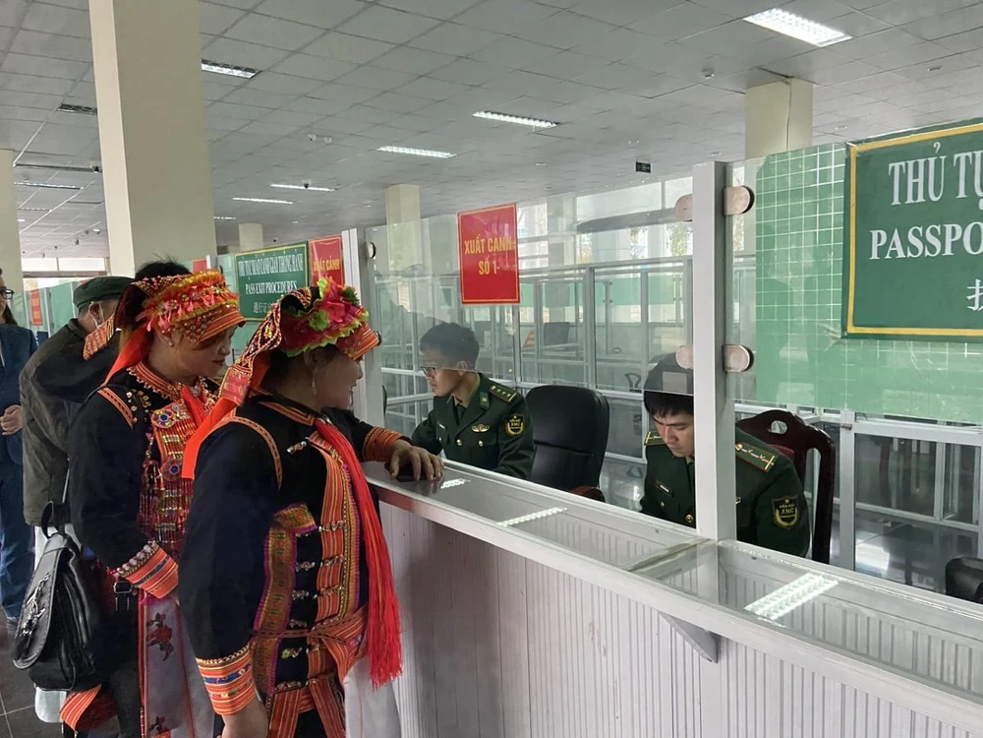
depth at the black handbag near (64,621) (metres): 2.14
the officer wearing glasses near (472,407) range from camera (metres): 3.08
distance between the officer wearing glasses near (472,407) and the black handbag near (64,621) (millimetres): 1395
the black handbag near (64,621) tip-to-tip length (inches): 17
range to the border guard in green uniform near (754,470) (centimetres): 217
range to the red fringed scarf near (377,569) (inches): 75
